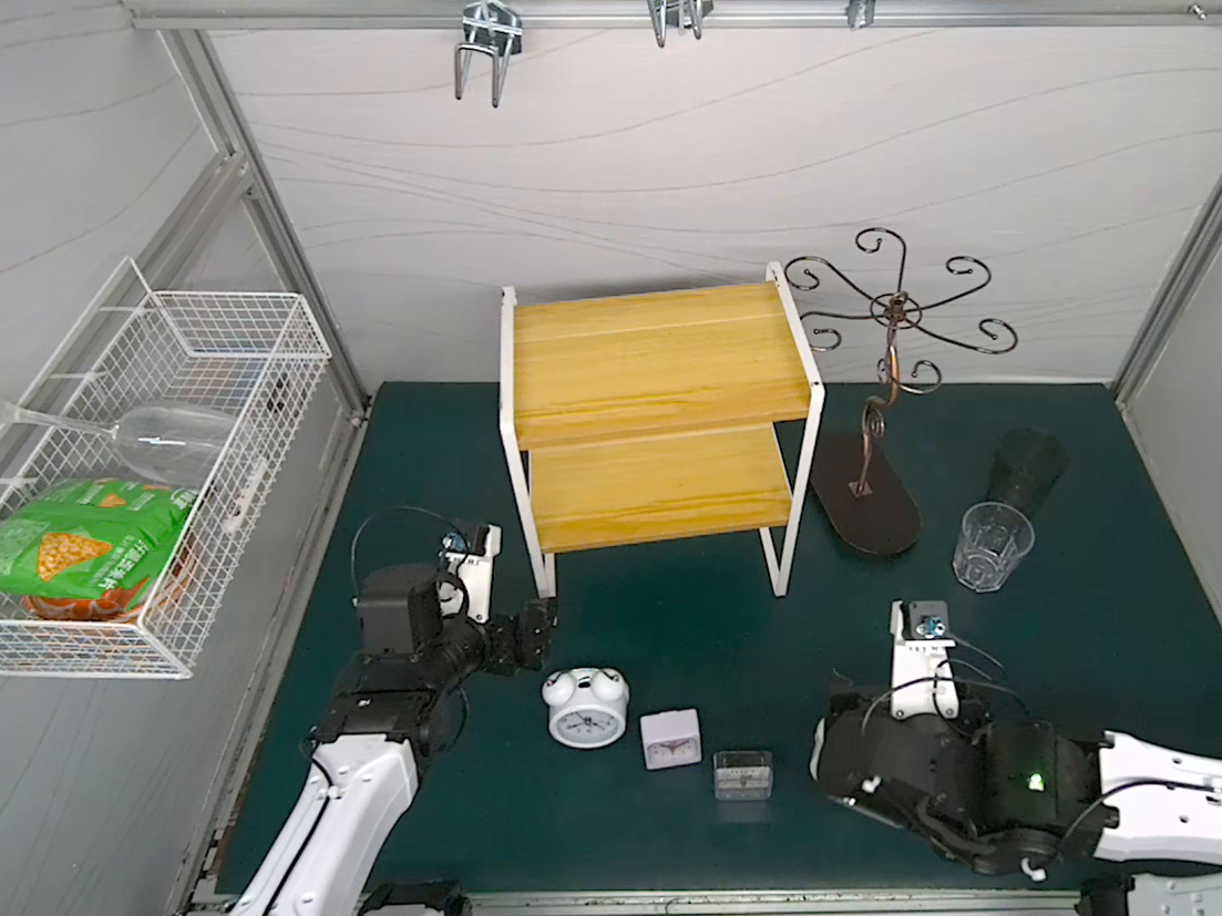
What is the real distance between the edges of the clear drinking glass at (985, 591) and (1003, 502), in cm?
11.3
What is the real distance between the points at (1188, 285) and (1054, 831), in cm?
89.6
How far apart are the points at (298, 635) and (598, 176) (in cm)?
66.7
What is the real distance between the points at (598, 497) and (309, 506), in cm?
51.3
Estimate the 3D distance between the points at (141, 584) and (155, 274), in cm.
38.3
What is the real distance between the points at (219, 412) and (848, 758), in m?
0.592
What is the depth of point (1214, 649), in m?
0.985
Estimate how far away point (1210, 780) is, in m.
0.463
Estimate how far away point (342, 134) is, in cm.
94.6
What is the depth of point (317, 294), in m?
1.100
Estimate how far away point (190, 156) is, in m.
0.884
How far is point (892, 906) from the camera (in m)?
0.806
